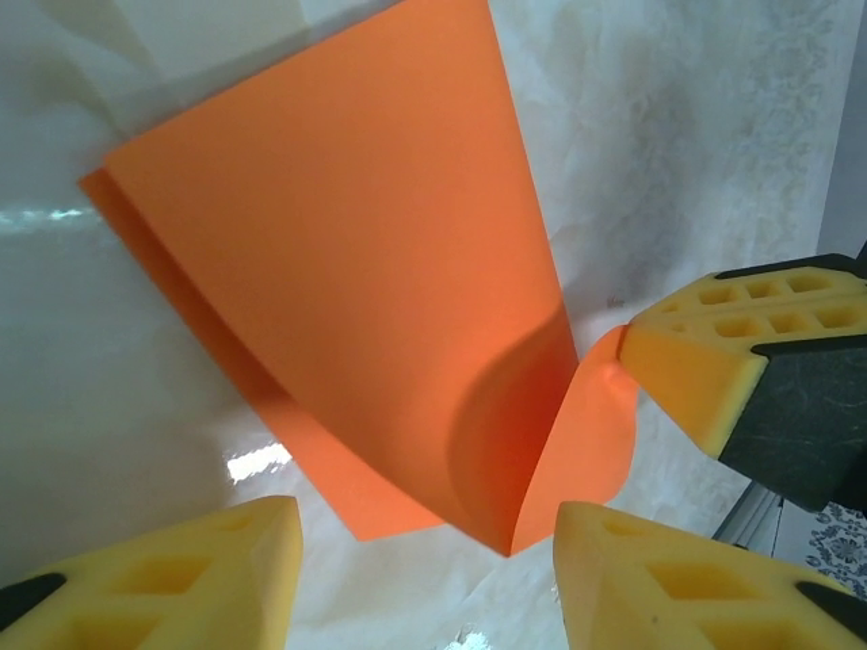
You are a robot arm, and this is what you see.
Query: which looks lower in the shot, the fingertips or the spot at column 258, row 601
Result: The spot at column 258, row 601.
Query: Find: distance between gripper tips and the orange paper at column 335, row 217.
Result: About 59 mm.
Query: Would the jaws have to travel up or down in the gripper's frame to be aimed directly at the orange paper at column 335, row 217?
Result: Up.
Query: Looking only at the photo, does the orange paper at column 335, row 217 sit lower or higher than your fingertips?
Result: Higher.
